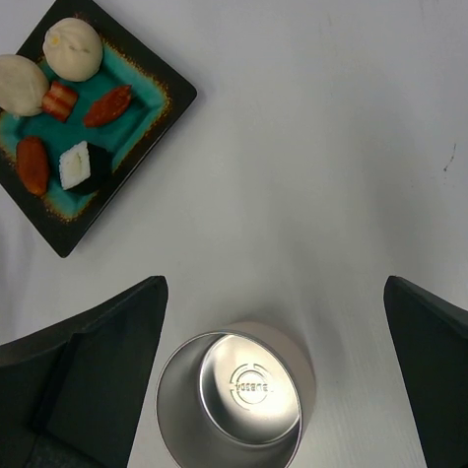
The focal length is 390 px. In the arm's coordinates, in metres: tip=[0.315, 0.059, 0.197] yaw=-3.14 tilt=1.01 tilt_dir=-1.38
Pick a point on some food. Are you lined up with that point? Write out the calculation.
Food: pixel (72, 46)
Where the gripper would land if lowered vertically: (339, 282)
Gap right in the picture ≈ -0.241 m
Gap up in the picture ≈ 0.224 m
Picture right, in the arm's axes = (cos(yaw), sin(yaw)) = (cos(-3.14), sin(-3.14)) = (-1.000, -0.002)
Picture up, in the arm's axes = (-sin(yaw), cos(yaw)) = (0.002, -1.000)
Move = gap right · picture right + gap up · picture up = -0.241 · (-1.000, -0.002) + 0.224 · (0.002, -1.000) = (0.241, -0.224) m
Target = tip + move = (0.315, 0.059) + (0.241, -0.224) = (0.556, -0.165) m
Distance to move = √(0.241² + (-0.224)²) = 0.329 m
Lined up (within 0.02 m)? 0.329 ≥ 0.02, so no
